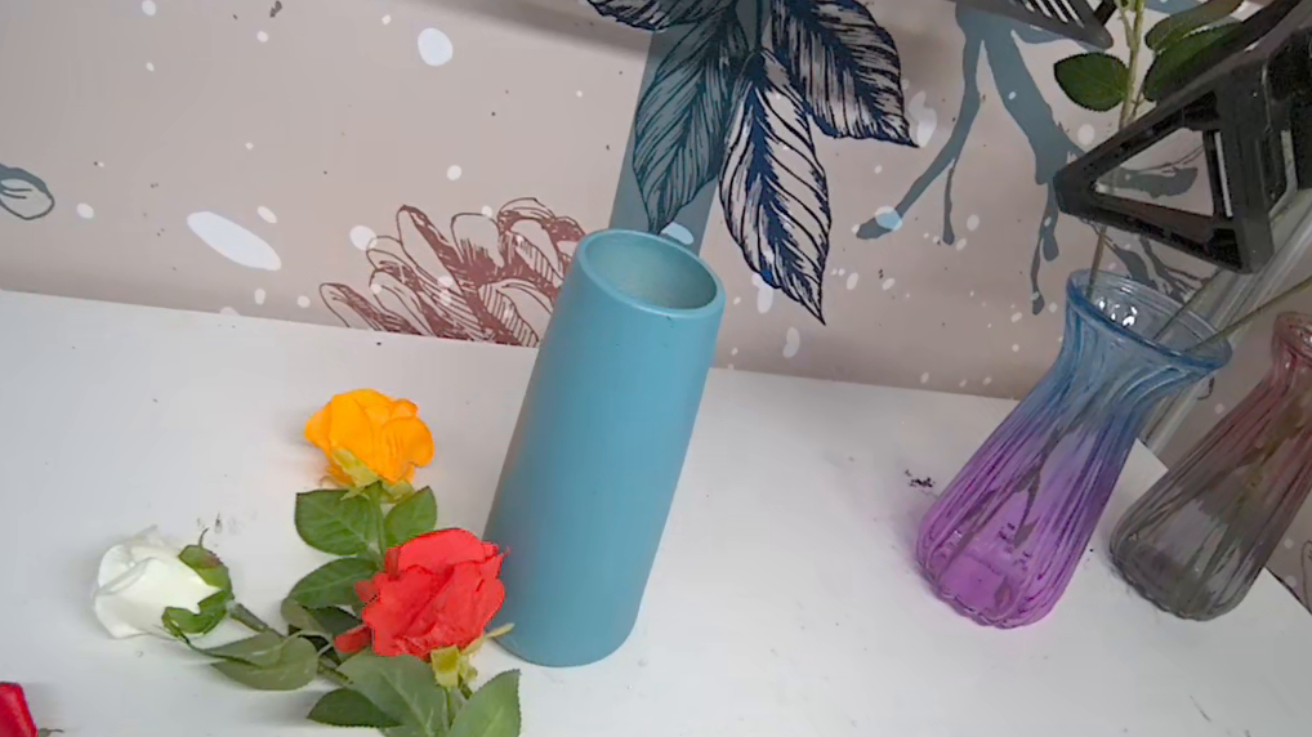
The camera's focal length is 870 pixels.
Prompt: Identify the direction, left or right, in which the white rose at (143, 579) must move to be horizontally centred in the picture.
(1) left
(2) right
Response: (2) right

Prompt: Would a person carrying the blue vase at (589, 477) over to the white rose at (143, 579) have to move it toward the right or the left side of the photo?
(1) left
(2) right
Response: (1) left

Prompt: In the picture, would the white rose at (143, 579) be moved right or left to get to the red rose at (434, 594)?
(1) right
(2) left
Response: (1) right

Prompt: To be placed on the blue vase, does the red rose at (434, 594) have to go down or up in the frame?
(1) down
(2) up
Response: (2) up

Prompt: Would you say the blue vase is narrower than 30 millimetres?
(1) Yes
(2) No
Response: (2) No

